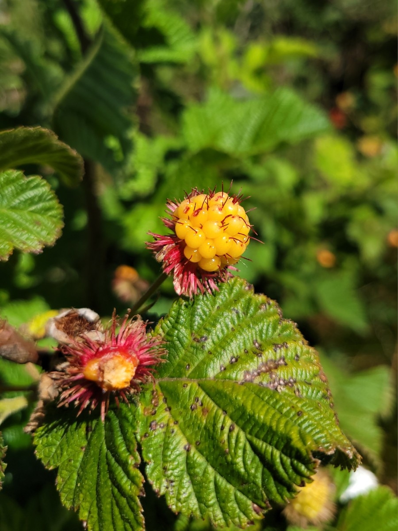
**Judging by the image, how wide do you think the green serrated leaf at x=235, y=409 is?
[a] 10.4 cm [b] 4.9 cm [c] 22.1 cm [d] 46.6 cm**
b

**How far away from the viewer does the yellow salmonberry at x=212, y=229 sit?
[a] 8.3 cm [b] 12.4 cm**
b

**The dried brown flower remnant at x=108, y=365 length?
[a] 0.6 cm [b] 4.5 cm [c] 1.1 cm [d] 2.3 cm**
d

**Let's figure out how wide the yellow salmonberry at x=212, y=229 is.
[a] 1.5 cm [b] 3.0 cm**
a

